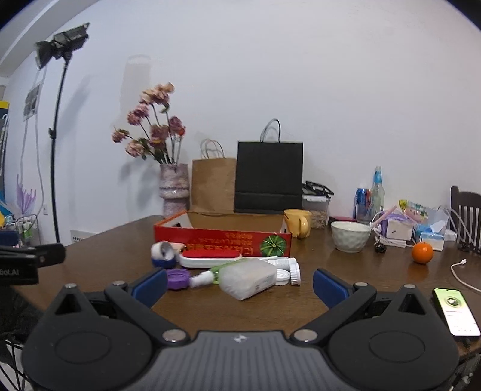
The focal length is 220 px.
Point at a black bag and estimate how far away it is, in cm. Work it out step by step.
Position in the image: (269, 168)
Edges: (236, 164), (302, 167)
Apparent size = sqrt((302 - 236)**2 + (167 - 164)**2) = 66 px
True size ~ 24.8 cm
Depth = focal length * true size / apparent size = 220 * 24.8 / 66 = 82.7 cm
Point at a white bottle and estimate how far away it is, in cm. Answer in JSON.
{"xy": [243, 280], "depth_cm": 34.3}
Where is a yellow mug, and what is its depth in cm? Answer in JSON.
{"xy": [299, 220], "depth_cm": 68.2}
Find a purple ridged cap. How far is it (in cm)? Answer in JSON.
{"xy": [177, 277], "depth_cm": 36.7}
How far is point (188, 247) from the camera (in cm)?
51.3
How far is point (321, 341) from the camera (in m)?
0.054
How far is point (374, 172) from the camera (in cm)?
83.2
